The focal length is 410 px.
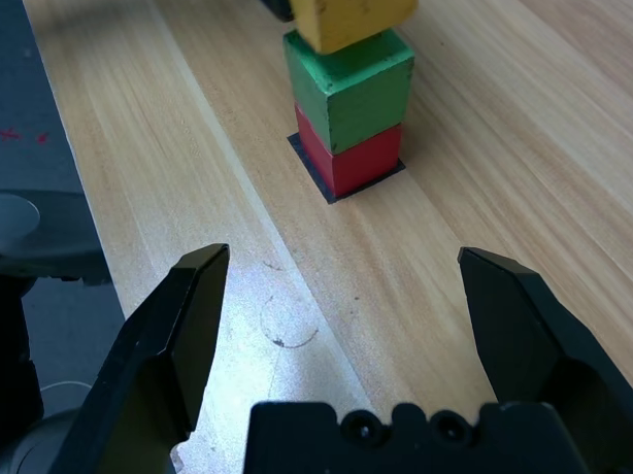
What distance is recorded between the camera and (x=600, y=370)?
0.076m

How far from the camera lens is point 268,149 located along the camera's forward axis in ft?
0.808

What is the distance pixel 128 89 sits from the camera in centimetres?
27.7

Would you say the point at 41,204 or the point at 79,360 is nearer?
the point at 41,204

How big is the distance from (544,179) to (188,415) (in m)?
0.216

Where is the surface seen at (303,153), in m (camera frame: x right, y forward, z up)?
(-0.008, 0.243, 0.050)

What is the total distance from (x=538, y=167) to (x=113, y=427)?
235 millimetres

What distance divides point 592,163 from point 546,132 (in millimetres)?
29

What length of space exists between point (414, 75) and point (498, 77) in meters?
0.051

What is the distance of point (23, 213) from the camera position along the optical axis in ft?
1.331

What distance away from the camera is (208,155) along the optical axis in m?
0.248

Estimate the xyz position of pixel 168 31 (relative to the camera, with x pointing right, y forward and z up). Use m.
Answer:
(-0.110, 0.298, 0.152)

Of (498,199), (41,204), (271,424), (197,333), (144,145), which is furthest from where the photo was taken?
(41,204)

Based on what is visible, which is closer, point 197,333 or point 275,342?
point 197,333

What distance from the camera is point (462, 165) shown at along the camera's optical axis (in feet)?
0.758

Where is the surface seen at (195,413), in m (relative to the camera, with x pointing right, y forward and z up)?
(-0.028, 0.093, -0.041)

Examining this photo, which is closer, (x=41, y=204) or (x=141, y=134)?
(x=141, y=134)

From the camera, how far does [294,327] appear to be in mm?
200

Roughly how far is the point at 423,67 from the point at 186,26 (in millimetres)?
175

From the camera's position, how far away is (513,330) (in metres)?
0.097

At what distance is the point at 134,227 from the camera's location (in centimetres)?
23.1

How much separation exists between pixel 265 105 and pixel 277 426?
0.760ft

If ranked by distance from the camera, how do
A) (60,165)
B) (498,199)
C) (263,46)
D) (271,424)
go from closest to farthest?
(271,424) < (498,199) < (263,46) < (60,165)
